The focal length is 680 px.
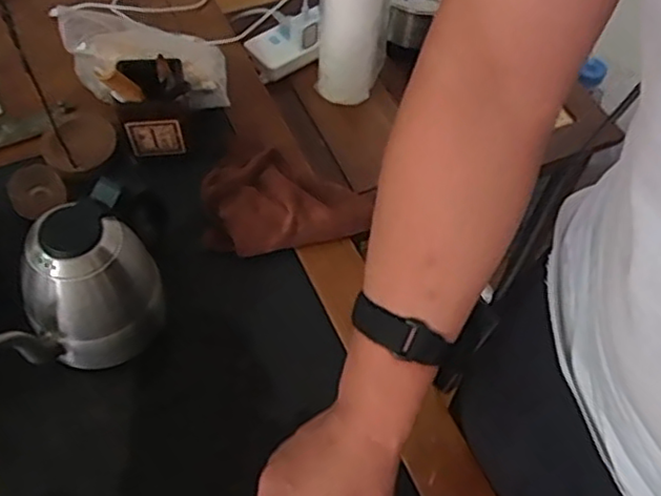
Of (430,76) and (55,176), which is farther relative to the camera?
(55,176)

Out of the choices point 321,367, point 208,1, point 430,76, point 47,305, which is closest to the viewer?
point 430,76

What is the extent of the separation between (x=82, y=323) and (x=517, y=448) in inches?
15.55

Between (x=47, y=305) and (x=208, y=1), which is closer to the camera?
(x=47, y=305)

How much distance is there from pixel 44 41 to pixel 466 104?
0.76 meters

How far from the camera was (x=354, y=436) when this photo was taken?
1.476ft

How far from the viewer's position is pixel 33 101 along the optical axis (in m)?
0.84

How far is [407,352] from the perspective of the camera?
0.44 metres

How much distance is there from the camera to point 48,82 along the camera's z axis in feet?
2.84

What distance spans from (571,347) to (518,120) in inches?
7.21

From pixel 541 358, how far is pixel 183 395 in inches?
14.12

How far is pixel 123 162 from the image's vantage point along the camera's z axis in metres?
0.81

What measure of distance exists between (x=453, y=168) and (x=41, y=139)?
0.61 metres

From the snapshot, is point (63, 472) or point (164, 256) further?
point (164, 256)

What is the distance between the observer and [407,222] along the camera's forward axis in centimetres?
41.0

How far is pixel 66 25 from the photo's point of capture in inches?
30.44

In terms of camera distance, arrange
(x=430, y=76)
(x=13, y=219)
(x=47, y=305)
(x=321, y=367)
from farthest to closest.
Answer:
(x=13, y=219), (x=321, y=367), (x=47, y=305), (x=430, y=76)

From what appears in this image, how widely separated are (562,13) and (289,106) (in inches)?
27.75

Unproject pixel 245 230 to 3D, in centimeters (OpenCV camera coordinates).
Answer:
(-9.3, -1.9, 73.5)

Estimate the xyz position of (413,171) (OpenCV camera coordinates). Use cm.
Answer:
(4.8, -4.5, 39.7)

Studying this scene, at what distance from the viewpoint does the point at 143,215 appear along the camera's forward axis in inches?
28.68

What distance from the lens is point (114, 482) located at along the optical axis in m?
0.62

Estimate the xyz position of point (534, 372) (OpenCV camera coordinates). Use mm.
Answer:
(155, 95, 524)
